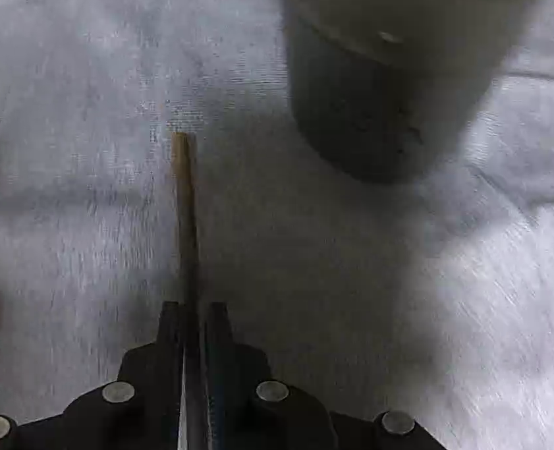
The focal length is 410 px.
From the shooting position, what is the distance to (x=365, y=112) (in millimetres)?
109

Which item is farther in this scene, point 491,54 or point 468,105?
point 468,105

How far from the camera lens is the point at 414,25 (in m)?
0.071

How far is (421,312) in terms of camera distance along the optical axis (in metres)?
0.139

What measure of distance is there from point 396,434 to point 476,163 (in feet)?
0.397

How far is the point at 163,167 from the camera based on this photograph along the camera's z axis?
15.9 centimetres

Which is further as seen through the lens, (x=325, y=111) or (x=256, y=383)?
(x=325, y=111)

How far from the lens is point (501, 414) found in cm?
12.7

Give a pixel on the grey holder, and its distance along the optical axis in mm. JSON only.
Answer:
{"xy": [399, 58], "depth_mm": 84}

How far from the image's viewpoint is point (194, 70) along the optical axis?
17.3cm

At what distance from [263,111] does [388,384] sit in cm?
11.7

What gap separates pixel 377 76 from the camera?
0.092m

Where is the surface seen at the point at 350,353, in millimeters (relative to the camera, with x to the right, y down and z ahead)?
(27, 45, 137)

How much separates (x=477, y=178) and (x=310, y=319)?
0.087 m

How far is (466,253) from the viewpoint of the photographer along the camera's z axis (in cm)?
14.2

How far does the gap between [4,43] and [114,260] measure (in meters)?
0.170

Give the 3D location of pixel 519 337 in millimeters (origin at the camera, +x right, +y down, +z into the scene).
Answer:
(97, 43, 134)

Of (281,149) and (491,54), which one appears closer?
(491,54)
